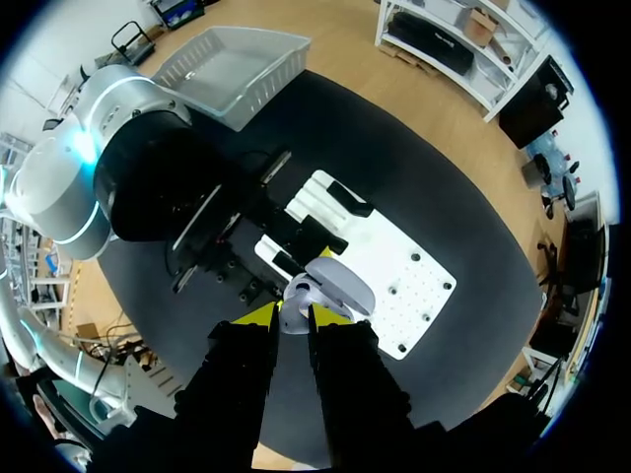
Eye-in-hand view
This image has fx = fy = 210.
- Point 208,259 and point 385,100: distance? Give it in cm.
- My estimate is 150.3 centimeters.
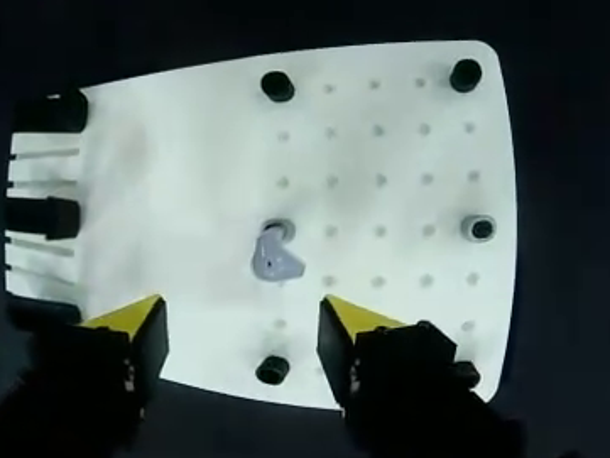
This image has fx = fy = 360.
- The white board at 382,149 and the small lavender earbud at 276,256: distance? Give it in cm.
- My estimate is 6.3 centimeters.
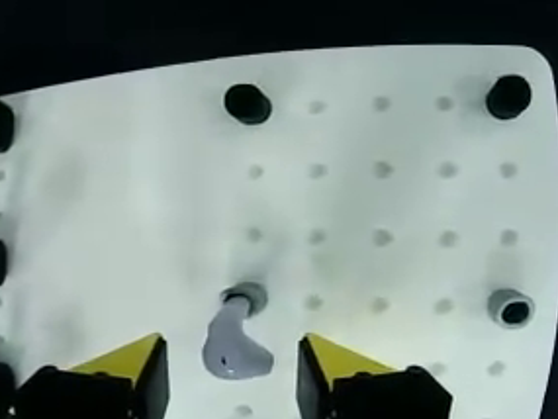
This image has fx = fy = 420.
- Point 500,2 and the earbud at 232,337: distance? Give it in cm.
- My estimate is 13.7 centimeters.
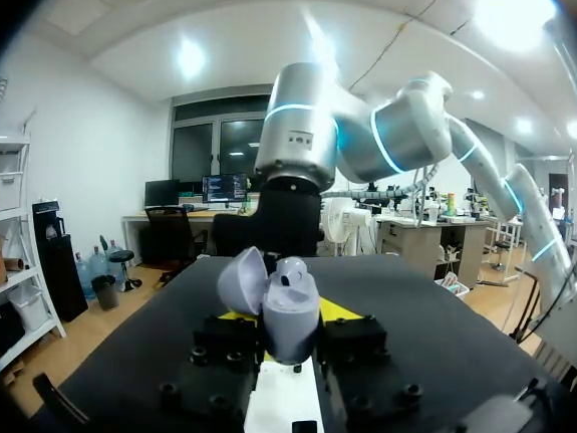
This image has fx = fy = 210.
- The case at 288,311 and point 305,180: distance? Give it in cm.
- My estimate is 15.4 centimeters.
